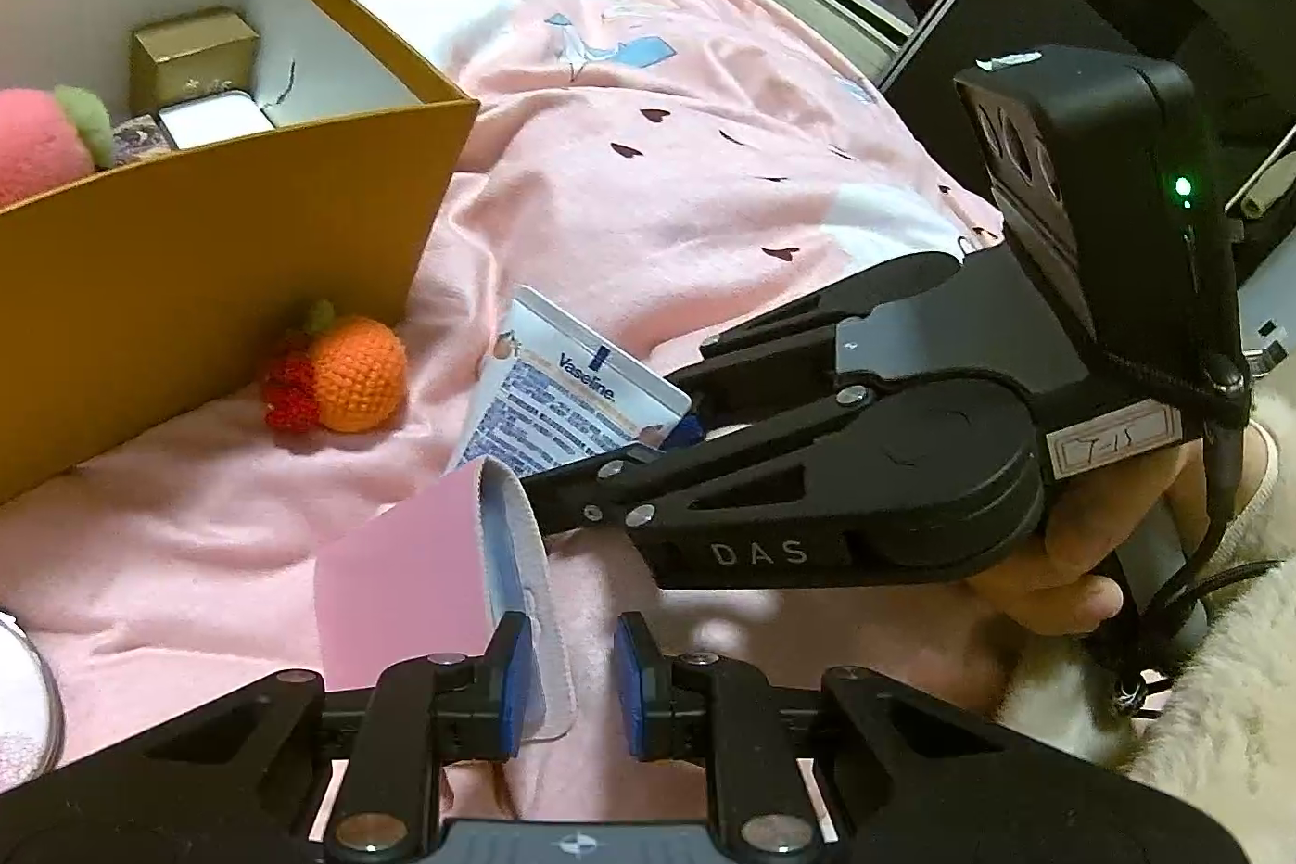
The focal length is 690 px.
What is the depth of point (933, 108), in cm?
155.2
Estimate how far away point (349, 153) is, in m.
0.189
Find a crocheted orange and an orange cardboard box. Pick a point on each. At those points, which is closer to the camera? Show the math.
Crocheted orange: pixel (359, 355), depth: about 23.5 cm
Orange cardboard box: pixel (60, 325), depth: about 15.4 cm
Compare the depths: 15.4 < 23.5
Closer: orange cardboard box
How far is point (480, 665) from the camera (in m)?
0.105
